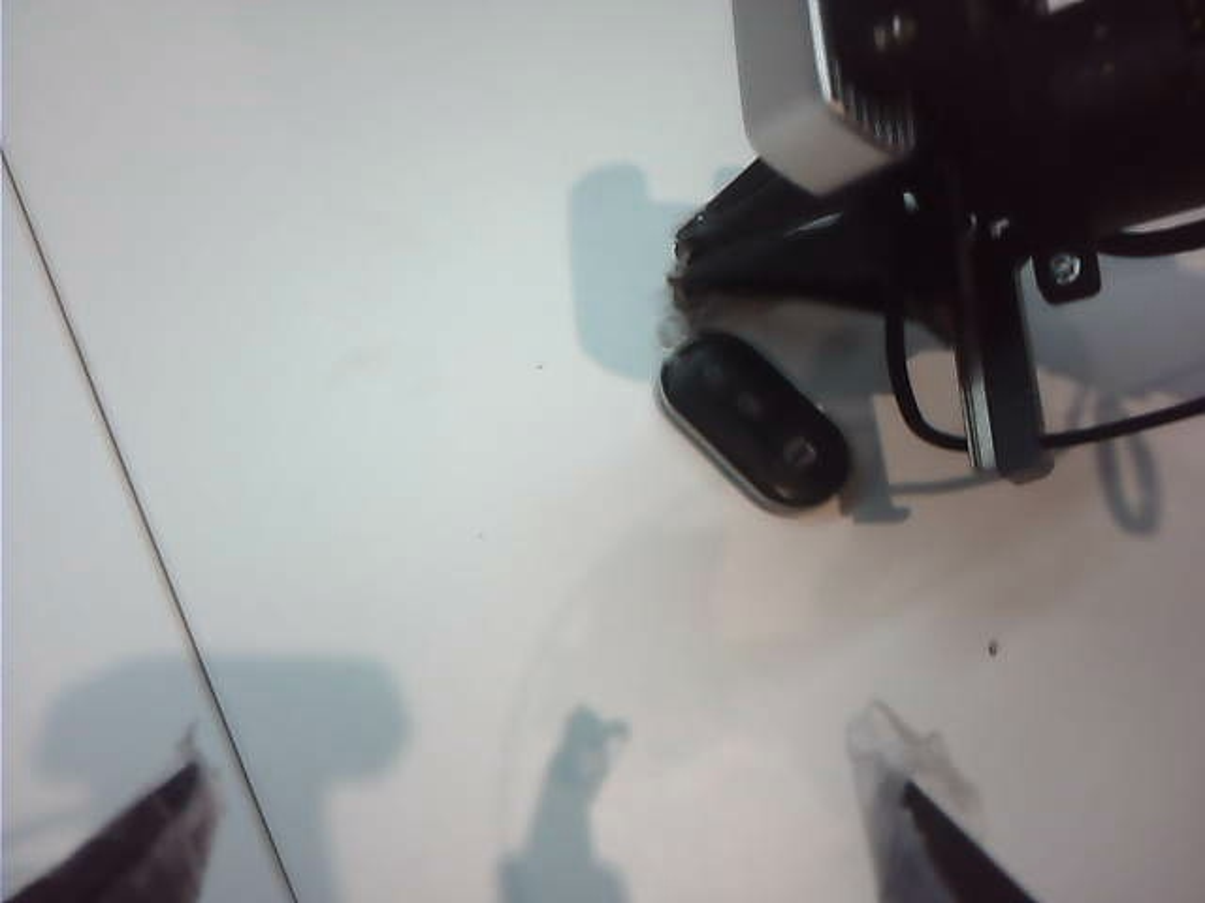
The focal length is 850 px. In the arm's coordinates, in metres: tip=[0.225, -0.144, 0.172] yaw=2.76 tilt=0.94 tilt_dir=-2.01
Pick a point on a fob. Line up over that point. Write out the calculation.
Fob: pixel (725, 396)
Spot straight below the gripper: (529, 826)
Gap right in the image ≈ 0.053 m
Gap up in the image ≈ 0.123 m
Image right, in the arm's axes = (cos(yaw), sin(yaw)) = (cos(2.76), sin(2.76)) = (-0.928, 0.372)
Image up, in the arm's axes = (-sin(yaw), cos(yaw)) = (-0.372, -0.928)
Move = gap right × image right + gap up × image up = 0.053 × (-0.928, 0.372) + 0.123 × (-0.372, -0.928) = (-0.095, -0.094) m
Target = tip + move = (0.225, -0.144) + (-0.095, -0.094) = (0.130, -0.238) m
Distance to move = √((-0.095)² + (-0.094)²) = 0.134 m
Already lined up (within 0.02 m)? 0.134 ≥ 0.02, so no
